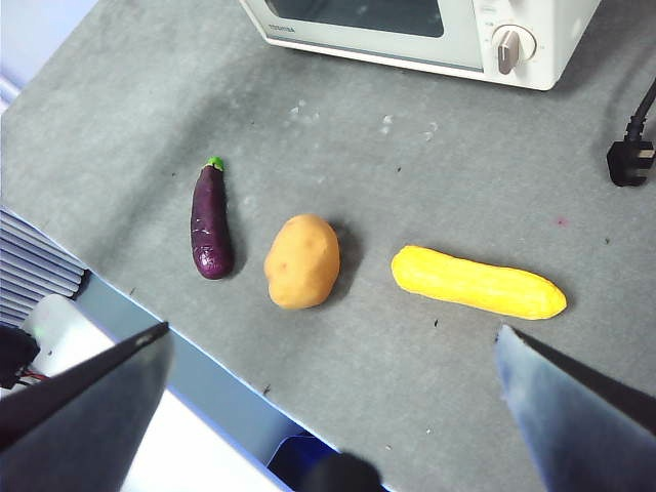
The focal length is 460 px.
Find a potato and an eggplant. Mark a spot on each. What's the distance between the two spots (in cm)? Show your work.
Potato: pixel (303, 260), depth: about 39.4 cm
Eggplant: pixel (209, 222), depth: about 48.4 cm
Offset in the image plane: about 11.1 cm
Depth offset = 48.4 - 39.4 = 9.0 cm
Straight-line distance = sqrt(offset in the image plane^2 + depth offset^2) = sqrt(11.1^2 + 9.0^2) = 14.3 cm
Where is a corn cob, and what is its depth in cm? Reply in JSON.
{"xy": [478, 282], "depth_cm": 35.1}
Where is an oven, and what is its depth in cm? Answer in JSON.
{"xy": [431, 31], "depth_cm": 42.2}
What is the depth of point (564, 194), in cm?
39.1
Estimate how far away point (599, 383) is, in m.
0.10
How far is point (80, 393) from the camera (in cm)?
8.8
